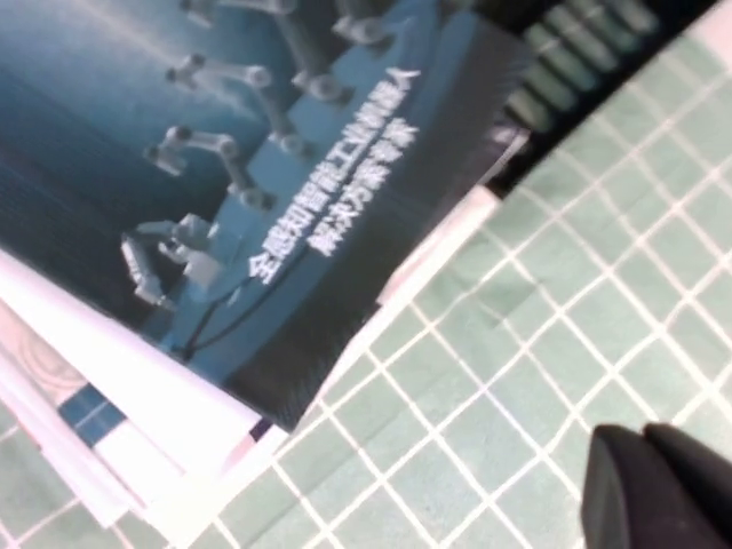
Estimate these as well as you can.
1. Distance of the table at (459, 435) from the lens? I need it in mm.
The table at (459, 435) has a depth from the camera of 397 mm.
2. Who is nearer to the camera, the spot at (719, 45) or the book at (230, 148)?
Comparing the spot at (719, 45) with the book at (230, 148), the nearer to the camera is the book at (230, 148).
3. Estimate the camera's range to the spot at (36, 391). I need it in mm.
The z-distance from the camera to the spot at (36, 391) is 276 mm.
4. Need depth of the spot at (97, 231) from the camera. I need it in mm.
The camera depth at the spot at (97, 231) is 281 mm.
